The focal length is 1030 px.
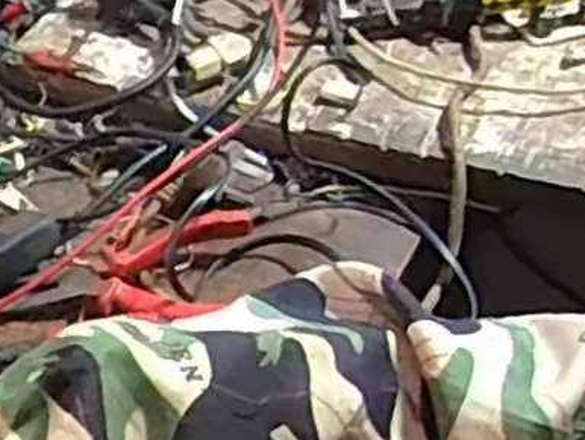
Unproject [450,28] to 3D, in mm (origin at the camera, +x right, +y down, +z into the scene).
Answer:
(98, -120, 686)

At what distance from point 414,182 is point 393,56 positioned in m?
0.106

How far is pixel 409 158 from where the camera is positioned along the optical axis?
1.951 feet

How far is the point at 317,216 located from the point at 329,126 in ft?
0.182

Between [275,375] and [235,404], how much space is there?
0.020 meters

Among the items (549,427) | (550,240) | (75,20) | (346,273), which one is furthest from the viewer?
(75,20)

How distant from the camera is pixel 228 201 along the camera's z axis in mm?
602

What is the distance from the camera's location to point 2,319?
1.672 ft

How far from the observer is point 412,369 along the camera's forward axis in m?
0.371

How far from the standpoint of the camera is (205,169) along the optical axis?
583mm

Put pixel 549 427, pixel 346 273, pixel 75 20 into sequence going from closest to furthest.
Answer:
pixel 549 427 → pixel 346 273 → pixel 75 20

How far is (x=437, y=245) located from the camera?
1.900ft

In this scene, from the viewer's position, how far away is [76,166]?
2.025ft

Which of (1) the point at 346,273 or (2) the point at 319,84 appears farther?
(2) the point at 319,84

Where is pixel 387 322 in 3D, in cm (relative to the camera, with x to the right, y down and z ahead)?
(3.6, 4.0, 40.4)

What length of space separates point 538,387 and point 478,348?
0.080 ft

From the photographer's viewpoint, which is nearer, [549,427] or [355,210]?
[549,427]

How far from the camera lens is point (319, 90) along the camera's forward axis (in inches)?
24.82

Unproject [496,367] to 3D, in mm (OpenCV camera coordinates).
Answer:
(72, 53, 375)

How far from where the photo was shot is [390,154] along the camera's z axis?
59.6 cm

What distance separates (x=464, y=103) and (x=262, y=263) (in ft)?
0.517

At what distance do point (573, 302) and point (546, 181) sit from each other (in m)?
0.075
